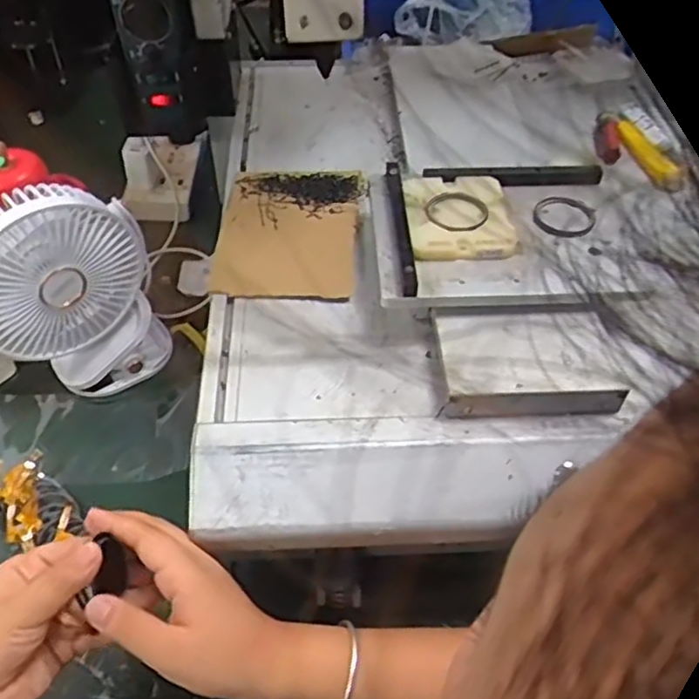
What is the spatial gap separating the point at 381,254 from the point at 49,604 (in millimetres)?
307

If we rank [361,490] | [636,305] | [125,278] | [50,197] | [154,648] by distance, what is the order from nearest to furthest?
[154,648], [361,490], [636,305], [50,197], [125,278]

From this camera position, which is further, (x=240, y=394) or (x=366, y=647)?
(x=240, y=394)

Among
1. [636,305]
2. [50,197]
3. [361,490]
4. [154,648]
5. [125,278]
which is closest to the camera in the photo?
[154,648]

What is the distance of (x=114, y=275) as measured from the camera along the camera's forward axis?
1.979 feet

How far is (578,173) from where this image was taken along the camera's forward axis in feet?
1.74

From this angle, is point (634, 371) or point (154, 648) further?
point (634, 371)

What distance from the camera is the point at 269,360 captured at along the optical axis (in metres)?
0.48

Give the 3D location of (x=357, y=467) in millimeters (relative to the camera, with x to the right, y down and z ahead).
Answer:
(5, 76, 435)

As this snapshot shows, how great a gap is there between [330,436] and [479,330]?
125mm

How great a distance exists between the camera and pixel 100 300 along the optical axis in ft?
1.99

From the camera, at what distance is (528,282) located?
18.77 inches

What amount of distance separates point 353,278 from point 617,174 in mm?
233

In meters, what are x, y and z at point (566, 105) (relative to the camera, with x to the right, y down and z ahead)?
(0.213, -0.241, 0.668)

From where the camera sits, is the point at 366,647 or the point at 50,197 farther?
the point at 50,197

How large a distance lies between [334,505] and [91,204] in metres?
0.32

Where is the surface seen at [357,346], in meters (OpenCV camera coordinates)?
(0.006, -0.002, 0.495)

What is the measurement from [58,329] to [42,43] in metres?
0.59

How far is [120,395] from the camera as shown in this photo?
65.4cm

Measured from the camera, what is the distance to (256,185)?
61.1cm

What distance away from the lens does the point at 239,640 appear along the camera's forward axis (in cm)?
39.1

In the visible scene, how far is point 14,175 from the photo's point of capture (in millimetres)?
610

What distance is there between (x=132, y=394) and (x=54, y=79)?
585 mm
